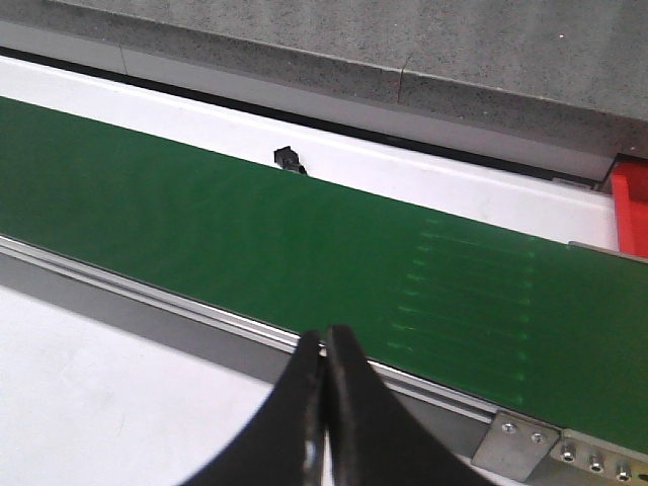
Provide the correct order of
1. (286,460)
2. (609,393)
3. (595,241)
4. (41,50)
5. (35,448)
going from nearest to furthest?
1. (286,460)
2. (609,393)
3. (35,448)
4. (595,241)
5. (41,50)

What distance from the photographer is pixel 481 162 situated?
21.83 inches

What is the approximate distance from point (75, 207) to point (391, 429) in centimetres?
37.0

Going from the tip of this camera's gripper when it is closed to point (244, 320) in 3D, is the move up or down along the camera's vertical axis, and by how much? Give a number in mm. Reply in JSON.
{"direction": "down", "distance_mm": 24}

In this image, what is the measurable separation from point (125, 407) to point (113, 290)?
0.081 metres

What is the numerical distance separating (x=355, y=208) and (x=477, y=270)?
0.336ft

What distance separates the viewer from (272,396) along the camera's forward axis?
0.084 m

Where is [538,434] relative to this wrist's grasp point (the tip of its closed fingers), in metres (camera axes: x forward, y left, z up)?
(0.159, -0.116, -0.079)

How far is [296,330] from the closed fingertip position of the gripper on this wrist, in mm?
194

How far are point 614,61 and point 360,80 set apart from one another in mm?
272

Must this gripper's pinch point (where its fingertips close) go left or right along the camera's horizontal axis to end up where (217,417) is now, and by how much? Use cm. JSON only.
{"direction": "left", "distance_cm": 7.3}

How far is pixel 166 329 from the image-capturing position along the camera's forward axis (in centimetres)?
36.0

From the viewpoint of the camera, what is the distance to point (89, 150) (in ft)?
1.426

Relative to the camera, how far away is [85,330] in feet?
1.262

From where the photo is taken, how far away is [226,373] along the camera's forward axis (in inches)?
14.29

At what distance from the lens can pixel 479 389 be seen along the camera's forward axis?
28.3 centimetres

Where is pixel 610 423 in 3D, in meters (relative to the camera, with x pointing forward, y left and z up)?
(0.271, -0.156, -0.104)

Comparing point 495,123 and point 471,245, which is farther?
point 495,123

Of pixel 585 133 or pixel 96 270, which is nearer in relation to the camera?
pixel 96 270

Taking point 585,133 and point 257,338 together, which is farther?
point 585,133

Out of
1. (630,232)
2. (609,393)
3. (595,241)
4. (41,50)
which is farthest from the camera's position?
(41,50)

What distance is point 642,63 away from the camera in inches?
21.13

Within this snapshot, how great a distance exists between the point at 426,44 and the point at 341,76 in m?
0.104

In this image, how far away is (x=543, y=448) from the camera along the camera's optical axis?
0.280 meters

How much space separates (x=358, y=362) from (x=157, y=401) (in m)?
0.293

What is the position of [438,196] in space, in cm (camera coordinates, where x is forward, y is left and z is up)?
(51.3, -12.1, 3.5)

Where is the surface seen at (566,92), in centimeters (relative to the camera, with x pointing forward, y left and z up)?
(48.3, -23.6, 13.3)
